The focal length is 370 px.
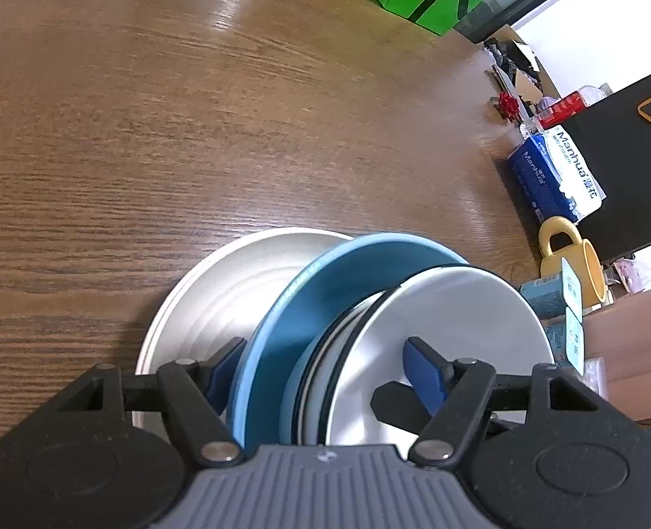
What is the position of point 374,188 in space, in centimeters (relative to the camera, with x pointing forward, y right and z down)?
(30.9, 4.2, -6.5)

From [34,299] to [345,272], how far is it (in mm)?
154

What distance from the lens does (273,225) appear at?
0.781 feet

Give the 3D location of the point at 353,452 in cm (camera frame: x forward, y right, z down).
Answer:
(6.1, 0.5, 3.5)

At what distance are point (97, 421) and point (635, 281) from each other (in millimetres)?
2497

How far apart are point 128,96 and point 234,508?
245 mm

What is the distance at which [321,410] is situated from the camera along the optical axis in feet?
0.334

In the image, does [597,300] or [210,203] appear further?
[597,300]

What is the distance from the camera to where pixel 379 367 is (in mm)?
149

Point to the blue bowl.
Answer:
[311,315]

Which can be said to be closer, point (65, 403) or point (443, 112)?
point (65, 403)

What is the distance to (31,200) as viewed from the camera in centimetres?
15.0

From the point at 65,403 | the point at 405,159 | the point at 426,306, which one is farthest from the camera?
the point at 405,159

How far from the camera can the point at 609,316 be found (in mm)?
349

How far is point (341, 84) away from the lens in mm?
333

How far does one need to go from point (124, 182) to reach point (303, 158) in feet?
0.447

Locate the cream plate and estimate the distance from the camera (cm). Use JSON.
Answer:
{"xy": [213, 291], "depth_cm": 16.8}

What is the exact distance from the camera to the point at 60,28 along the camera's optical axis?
0.581ft

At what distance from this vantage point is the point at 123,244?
0.178m
